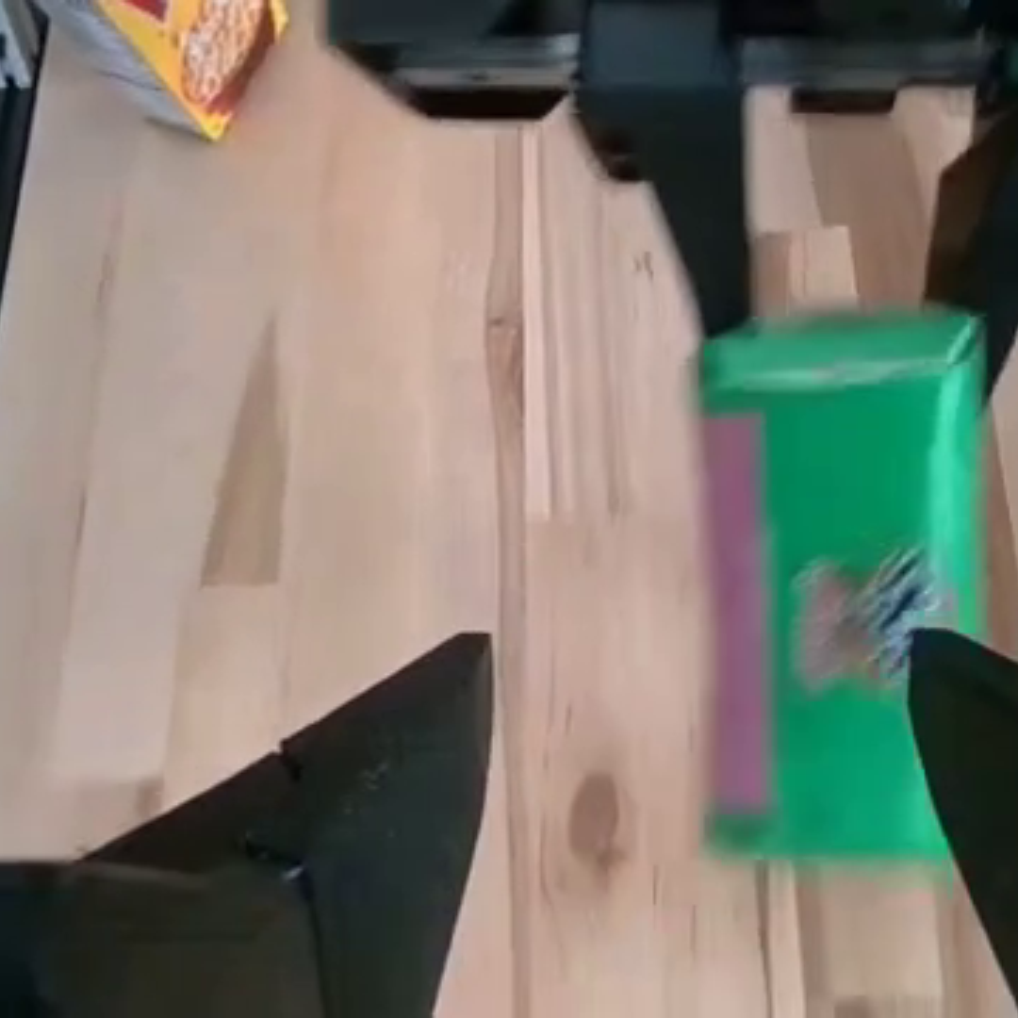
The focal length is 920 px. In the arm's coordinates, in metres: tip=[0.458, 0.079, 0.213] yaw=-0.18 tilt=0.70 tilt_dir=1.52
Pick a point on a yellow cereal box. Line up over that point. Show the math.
Yellow cereal box: pixel (185, 46)
Spot straight below the gripper: (728, 768)
Offset right in the picture ≈ -0.212 m
Offset up in the picture ≈ 0.282 m
Picture right, in the arm's axes = (cos(yaw), sin(yaw)) = (cos(-0.18), sin(-0.18)) = (0.984, -0.179)
Picture up, in the arm's axes = (-sin(yaw), cos(yaw)) = (0.179, 0.984)
Move = offset right * picture right + offset up * picture up = -0.212 * (0.984, -0.179) + 0.282 * (0.179, 0.984) = (-0.158, 0.315) m
New position = tip + move = (0.458, 0.079) + (-0.158, 0.315) = (0.300, 0.394) m
Distance to move = sqrt((-0.158)^2 + 0.315^2) = 0.352 m
Lined up already (within 0.02 m)? 0.352 >= 0.02, so no
